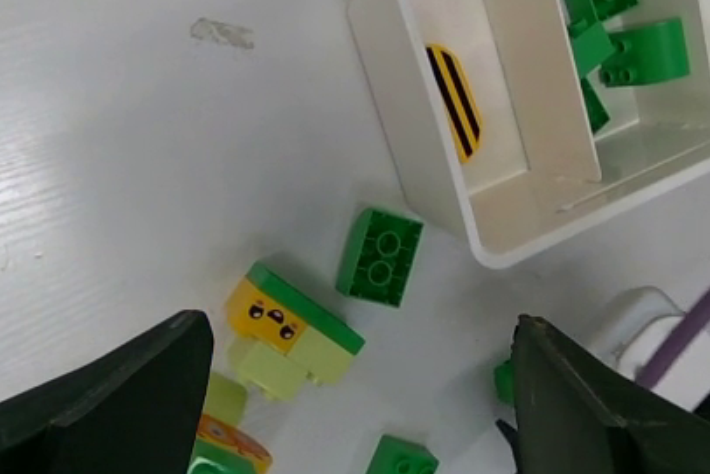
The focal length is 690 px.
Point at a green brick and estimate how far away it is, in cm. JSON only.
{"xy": [383, 242], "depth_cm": 36.5}
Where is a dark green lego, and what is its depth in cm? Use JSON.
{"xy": [403, 466], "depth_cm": 38.8}
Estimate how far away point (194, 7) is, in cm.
32.6
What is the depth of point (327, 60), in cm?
35.4
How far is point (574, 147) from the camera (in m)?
0.357
